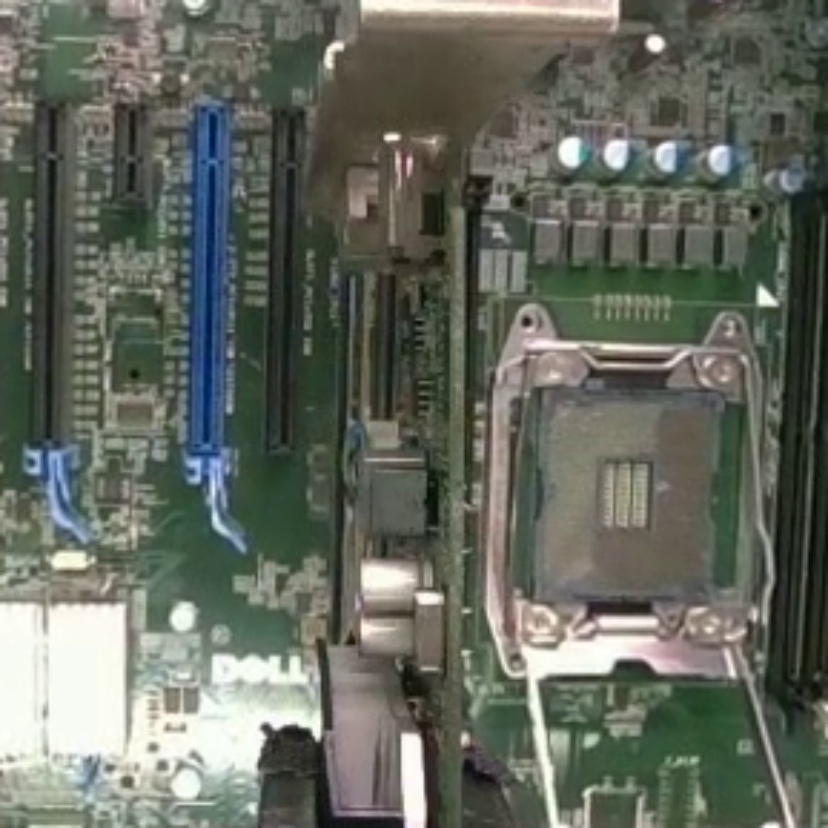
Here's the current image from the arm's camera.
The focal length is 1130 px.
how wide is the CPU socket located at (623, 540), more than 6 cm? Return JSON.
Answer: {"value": true}
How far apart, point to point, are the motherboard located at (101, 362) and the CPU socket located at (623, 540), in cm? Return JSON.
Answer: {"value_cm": 15.0}
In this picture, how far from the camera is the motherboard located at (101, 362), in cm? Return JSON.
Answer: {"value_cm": 30.1}
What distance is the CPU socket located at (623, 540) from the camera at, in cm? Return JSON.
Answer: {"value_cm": 31.2}
